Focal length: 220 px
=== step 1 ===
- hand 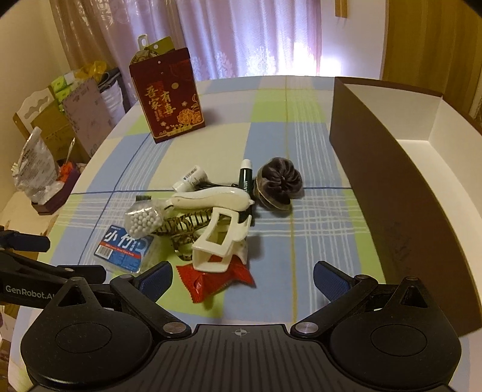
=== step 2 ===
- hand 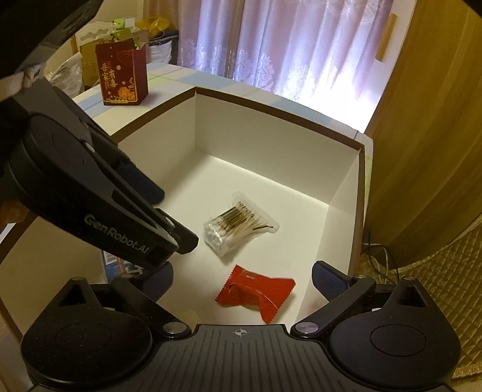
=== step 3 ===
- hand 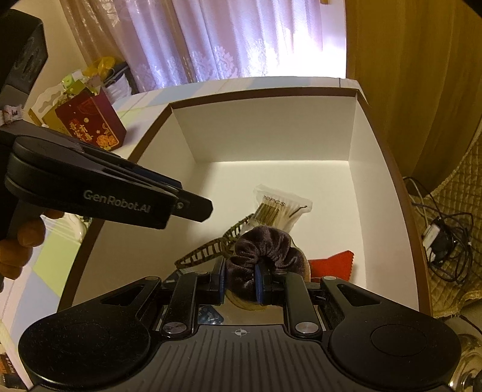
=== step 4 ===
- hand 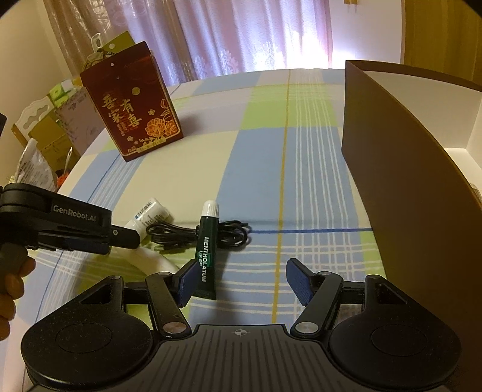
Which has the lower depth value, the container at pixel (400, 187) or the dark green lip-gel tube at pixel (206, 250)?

the container

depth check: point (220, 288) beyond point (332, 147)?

no

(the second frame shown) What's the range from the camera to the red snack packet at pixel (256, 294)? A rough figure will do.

8 inches

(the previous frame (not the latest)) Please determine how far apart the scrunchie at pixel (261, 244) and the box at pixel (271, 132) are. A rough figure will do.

8 inches

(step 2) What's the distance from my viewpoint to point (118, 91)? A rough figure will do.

17 inches

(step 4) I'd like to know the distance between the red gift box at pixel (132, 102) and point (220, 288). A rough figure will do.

11 inches

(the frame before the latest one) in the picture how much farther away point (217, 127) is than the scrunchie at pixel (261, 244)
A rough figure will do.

6 inches

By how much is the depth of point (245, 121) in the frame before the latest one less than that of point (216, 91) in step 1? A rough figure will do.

10 inches

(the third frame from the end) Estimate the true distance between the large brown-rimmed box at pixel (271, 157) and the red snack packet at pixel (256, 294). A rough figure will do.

8 inches

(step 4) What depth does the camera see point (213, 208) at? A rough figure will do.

8 inches

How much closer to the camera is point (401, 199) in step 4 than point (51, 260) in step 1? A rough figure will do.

6 inches

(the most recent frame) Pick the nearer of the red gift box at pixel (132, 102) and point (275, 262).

point (275, 262)

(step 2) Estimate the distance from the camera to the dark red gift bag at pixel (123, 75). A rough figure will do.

15 inches

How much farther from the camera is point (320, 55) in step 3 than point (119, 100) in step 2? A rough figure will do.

24 inches

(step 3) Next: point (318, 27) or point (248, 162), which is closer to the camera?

point (248, 162)

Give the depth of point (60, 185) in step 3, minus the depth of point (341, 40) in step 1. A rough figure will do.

-35 inches

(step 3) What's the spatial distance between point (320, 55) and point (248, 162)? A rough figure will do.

48 inches

